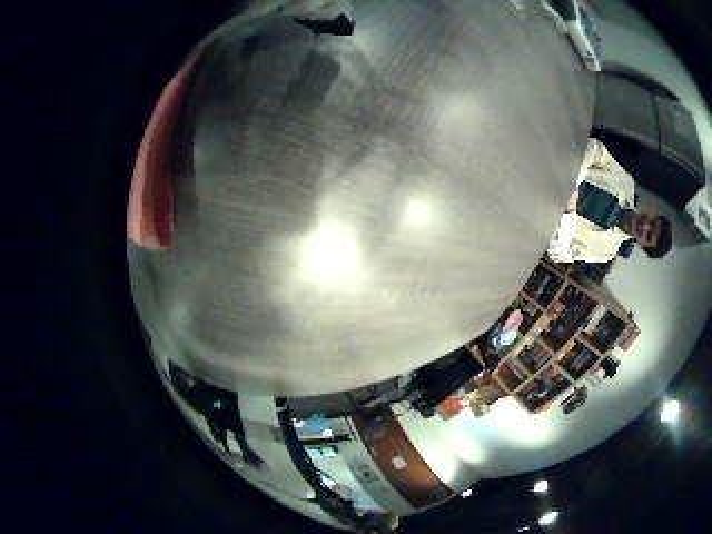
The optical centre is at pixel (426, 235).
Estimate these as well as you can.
Tell me which of the spot at x=532, y=370 and the spot at x=439, y=176 is more distant from the lens. Format: JSON Answer: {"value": "spot at x=532, y=370"}
What is the distance between the camera and the spot at x=426, y=234 (mm)? Roughly is fine. Format: JSON Answer: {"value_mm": 133}
Which lies at the greater depth: the spot at x=466, y=386 or the spot at x=377, y=170? Format: JSON Answer: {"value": "spot at x=466, y=386"}
What is the distance between the camera and the spot at x=492, y=314 (mm)? Roughly is fine. Format: JSON Answer: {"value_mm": 336}
